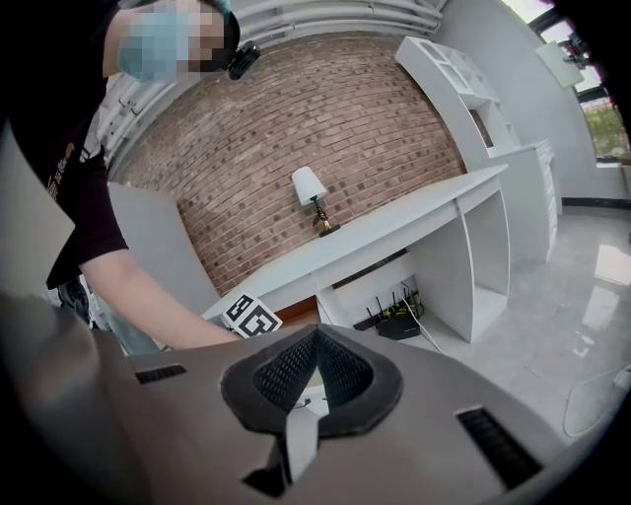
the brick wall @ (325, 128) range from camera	83.4 cm.
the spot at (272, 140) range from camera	83.3 cm.
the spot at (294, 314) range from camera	55.2 cm.
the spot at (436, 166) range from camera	88.8 cm.
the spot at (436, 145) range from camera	86.1 cm.
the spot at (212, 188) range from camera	86.3 cm.
